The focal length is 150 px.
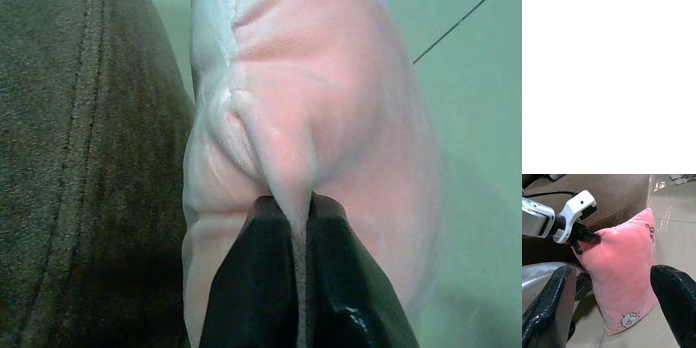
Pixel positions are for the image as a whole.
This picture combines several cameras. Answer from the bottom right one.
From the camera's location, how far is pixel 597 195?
1.410 ft

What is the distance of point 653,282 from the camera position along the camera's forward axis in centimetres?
9.7

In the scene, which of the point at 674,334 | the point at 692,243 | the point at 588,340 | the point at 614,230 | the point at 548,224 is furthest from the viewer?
the point at 692,243

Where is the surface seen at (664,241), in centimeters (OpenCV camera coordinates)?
(29.2, -10.5, 79.8)

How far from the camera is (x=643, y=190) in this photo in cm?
49.4

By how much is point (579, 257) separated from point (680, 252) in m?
0.55

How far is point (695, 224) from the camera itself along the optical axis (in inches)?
33.85

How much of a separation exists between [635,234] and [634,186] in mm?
172

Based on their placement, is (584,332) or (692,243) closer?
(584,332)

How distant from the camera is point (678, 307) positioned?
72 millimetres

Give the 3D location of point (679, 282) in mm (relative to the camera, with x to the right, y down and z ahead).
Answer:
(33, 10, 70)

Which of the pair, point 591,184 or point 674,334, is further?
point 591,184

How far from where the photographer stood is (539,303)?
61 mm

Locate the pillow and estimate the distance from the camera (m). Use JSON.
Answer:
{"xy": [627, 272], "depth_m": 0.413}

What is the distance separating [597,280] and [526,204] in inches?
9.69

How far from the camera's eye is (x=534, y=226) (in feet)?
0.82

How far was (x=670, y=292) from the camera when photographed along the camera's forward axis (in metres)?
0.08

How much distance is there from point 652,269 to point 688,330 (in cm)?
4.0
